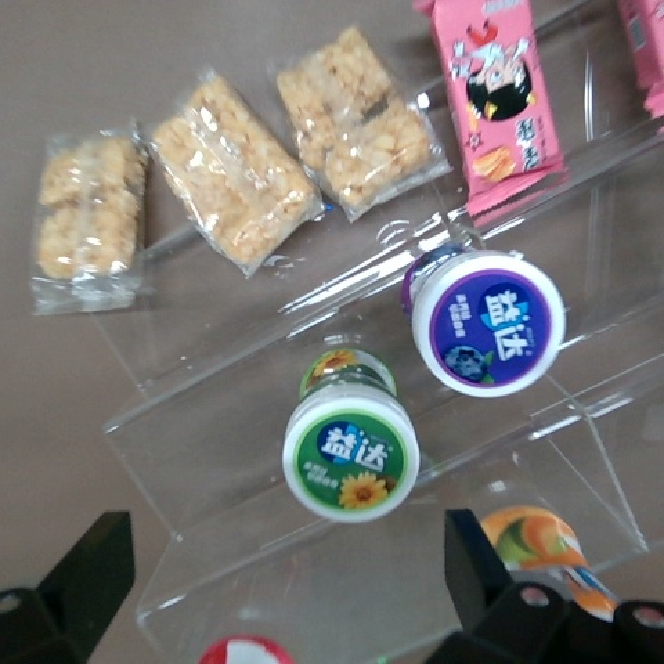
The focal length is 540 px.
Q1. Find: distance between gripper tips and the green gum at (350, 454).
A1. 6cm in a straight line.

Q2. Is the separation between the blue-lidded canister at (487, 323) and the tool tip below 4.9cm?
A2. No

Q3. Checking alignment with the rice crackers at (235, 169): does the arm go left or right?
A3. That's left.

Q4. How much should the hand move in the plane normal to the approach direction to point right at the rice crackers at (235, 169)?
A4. The gripper should go 5cm left and 13cm up.

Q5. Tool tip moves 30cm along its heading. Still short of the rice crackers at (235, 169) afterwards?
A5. No

